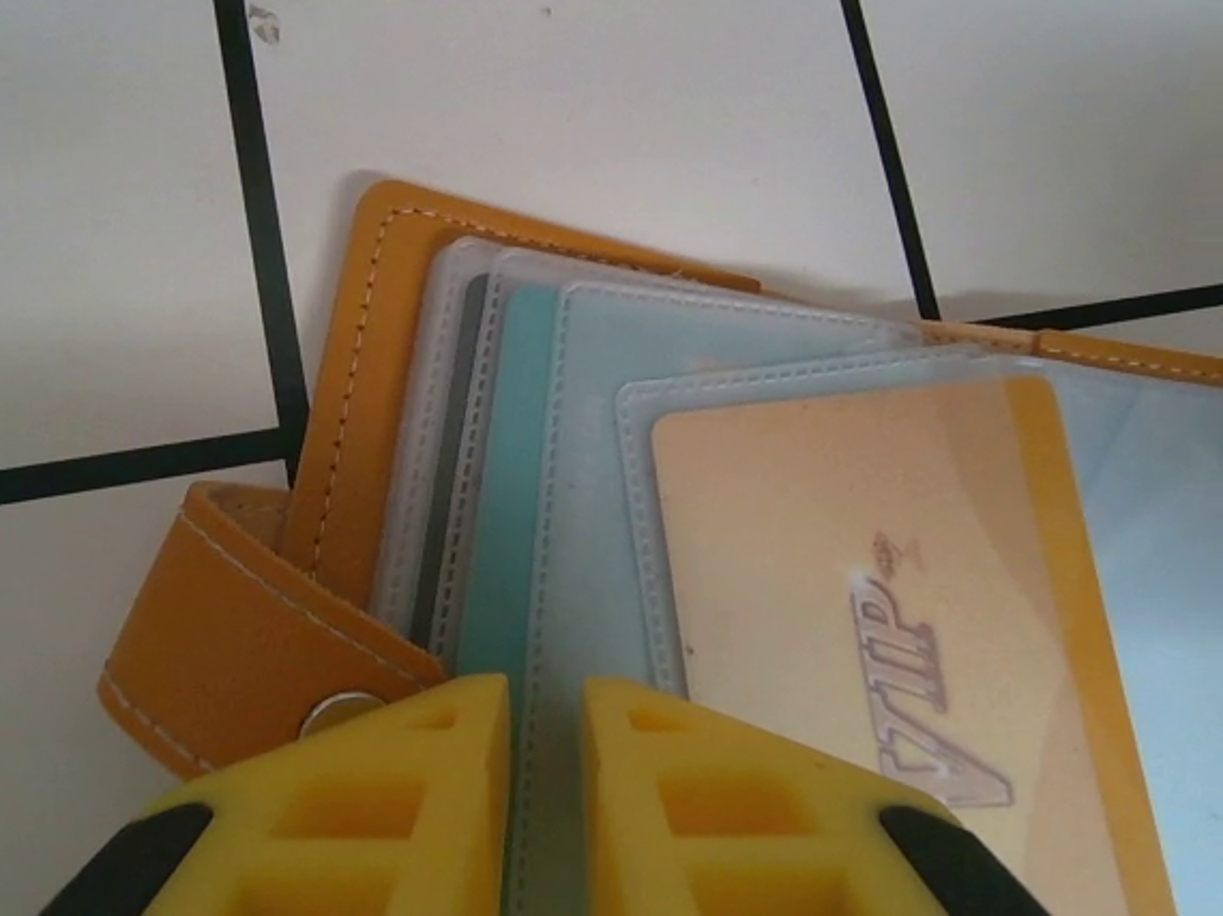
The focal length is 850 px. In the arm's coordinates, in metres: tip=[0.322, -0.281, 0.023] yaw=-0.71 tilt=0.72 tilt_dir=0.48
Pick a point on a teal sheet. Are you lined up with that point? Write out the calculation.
Teal sheet: pixel (516, 445)
Going straight down, the gripper lands at: (545, 715)
Gap right in the image ≈ -0.003 m
Gap up in the image ≈ 0.030 m
Image right, in the arm's axes = (cos(yaw), sin(yaw)) = (cos(-0.71), sin(-0.71)) = (0.758, -0.652)
Image up, in the arm's axes = (-sin(yaw), cos(yaw)) = (0.652, 0.758)
Move = gap right × image right + gap up × image up = -0.003 × (0.758, -0.652) + 0.030 × (0.652, 0.758) = (0.017, 0.025) m
Target = tip + move = (0.322, -0.281) + (0.017, 0.025) = (0.339, -0.256) m
Length of the move = √(0.017² + 0.025²) = 0.030 m
Lined up (within 0.02 m)? 0.030 ≥ 0.02, so no
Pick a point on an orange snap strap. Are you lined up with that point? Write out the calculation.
Orange snap strap: pixel (239, 638)
Going straight down, the gripper lands at: (545, 715)
Gap right in the image ≈ -0.033 m
Gap up in the image ≈ 0.009 m
Image right, in the arm's axes = (cos(yaw), sin(yaw)) = (cos(-0.71), sin(-0.71)) = (0.758, -0.652)
Image up, in the arm's axes = (-sin(yaw), cos(yaw)) = (0.652, 0.758)
Move = gap right × image right + gap up × image up = -0.033 × (0.758, -0.652) + 0.009 × (0.652, 0.758) = (-0.019, 0.028) m
Target = tip + move = (0.322, -0.281) + (-0.019, 0.028) = (0.303, -0.253) m
Length of the move = √((-0.019)² + 0.028²) = 0.034 m
Lined up (within 0.02 m)? 0.034 ≥ 0.02, so no
